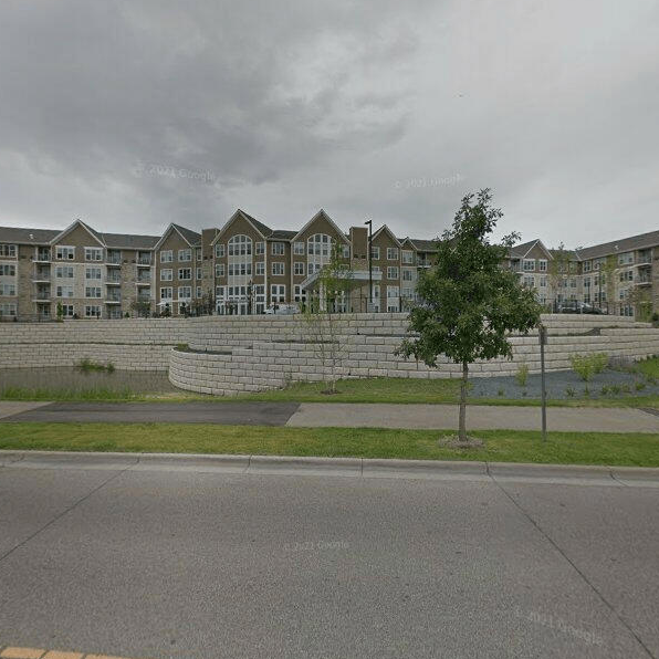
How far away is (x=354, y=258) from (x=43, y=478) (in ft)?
168

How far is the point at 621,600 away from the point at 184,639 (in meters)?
3.30

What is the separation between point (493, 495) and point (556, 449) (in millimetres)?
2365

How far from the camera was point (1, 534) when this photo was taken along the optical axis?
14.8ft

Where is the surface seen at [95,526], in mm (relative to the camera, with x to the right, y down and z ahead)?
(-2550, 2154, 4710)

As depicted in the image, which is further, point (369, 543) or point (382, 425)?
point (382, 425)

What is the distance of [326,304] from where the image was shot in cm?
1811

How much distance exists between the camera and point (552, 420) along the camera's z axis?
979 centimetres

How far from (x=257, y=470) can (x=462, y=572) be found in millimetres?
3733

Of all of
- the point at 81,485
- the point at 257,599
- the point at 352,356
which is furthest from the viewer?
the point at 352,356

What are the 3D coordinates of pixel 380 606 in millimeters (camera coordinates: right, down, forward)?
(394, 2115, 3257)

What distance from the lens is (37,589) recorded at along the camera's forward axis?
3496 mm

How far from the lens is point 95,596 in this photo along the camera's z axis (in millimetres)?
3412

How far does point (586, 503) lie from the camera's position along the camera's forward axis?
17.4 ft

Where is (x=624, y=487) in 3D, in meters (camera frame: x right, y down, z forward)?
(4.13, 2.21, 5.90)

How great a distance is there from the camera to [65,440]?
314 inches

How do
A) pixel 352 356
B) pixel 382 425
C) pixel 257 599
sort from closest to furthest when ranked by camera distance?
pixel 257 599 < pixel 382 425 < pixel 352 356

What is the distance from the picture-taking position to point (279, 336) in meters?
24.1

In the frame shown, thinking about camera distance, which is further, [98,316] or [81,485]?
[98,316]

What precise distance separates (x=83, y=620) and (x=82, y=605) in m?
0.21

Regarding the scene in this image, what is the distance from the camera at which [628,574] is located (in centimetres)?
369

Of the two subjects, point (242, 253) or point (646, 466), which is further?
point (242, 253)

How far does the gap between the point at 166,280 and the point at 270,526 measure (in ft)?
208
